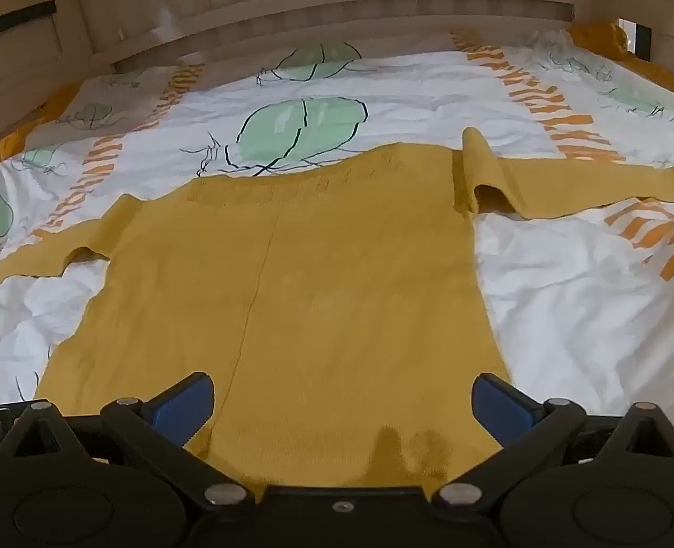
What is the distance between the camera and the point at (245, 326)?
Roughly 29.9 cm
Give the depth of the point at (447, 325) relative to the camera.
Roughly 25.5 cm
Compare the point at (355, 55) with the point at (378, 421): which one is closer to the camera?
The point at (378, 421)
